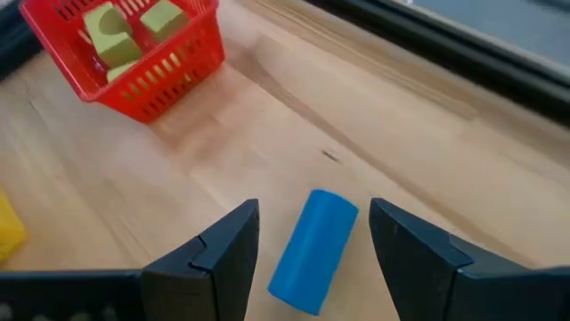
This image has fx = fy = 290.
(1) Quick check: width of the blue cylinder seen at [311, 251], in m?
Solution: Roughly 0.031 m.
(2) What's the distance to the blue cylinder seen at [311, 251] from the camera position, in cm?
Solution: Roughly 15.8 cm.
